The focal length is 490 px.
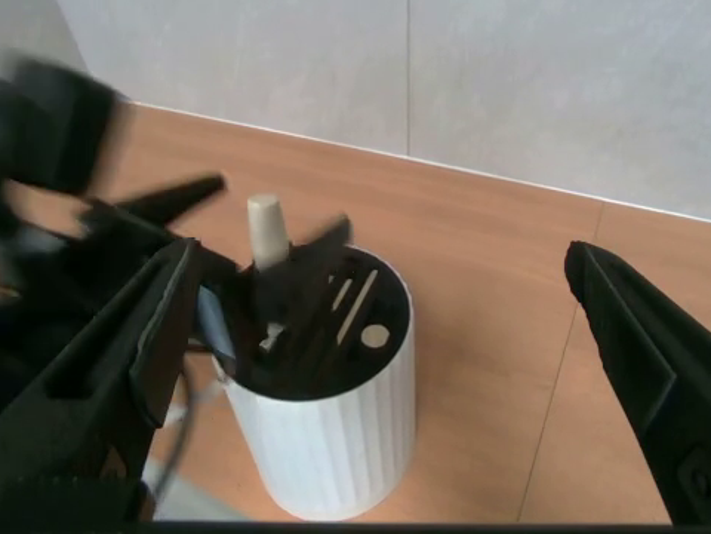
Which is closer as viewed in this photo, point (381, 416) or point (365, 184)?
point (381, 416)

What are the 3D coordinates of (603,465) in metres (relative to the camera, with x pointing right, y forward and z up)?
(0.224, 0.438, -0.179)

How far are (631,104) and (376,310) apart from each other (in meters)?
0.47

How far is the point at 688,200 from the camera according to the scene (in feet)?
2.14

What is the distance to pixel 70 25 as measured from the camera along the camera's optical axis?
3.123 ft

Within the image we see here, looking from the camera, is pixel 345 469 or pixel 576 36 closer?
pixel 345 469

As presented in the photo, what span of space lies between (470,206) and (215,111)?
53.6 cm

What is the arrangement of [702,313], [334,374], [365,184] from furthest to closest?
1. [365,184]
2. [702,313]
3. [334,374]

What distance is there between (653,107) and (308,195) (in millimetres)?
481

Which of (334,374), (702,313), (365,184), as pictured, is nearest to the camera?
(334,374)

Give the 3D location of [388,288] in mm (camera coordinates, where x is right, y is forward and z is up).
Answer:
(26, 381, -17)

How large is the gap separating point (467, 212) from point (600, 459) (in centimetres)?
36.8

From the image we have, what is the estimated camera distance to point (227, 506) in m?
0.44

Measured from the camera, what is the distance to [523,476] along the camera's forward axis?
0.44 m

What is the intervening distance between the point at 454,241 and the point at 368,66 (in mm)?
296

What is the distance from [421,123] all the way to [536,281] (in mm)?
308

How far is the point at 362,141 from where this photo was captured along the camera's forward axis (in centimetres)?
82.5

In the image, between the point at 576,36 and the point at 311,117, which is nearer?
the point at 576,36

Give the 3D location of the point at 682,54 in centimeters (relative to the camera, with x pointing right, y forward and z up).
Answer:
(36.8, 54.4, 24.0)

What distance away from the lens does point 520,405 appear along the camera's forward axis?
487 millimetres

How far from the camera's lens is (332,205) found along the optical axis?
74.2 cm

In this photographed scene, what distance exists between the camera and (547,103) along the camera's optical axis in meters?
0.64

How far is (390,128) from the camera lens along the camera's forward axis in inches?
30.70
